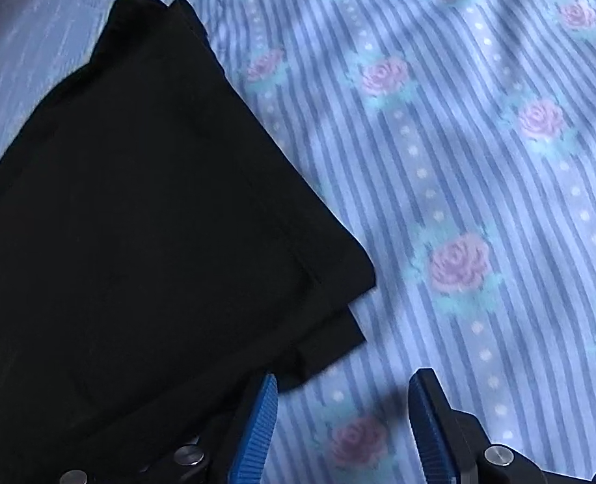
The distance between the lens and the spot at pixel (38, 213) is 23.3 centimetres.
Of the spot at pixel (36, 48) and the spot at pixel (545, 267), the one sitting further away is the spot at pixel (36, 48).
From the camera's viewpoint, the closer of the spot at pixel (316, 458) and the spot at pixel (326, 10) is the spot at pixel (316, 458).
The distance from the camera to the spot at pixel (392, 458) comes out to 12.0 centimetres.
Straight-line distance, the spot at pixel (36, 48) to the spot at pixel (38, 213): 29.8 centimetres.
